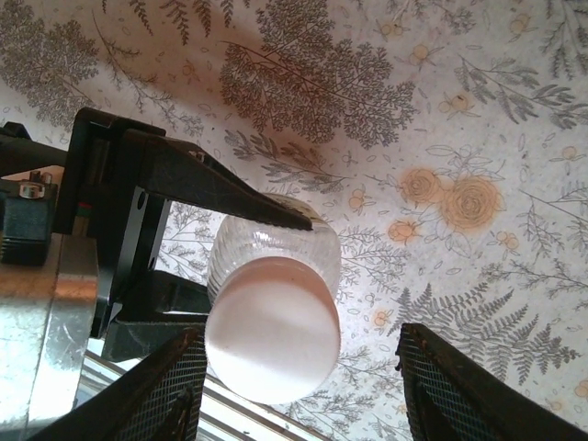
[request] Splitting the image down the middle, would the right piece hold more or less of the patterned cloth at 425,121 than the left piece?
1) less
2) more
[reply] 2)
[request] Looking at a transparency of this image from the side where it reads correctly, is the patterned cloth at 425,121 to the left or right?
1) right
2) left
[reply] 1)
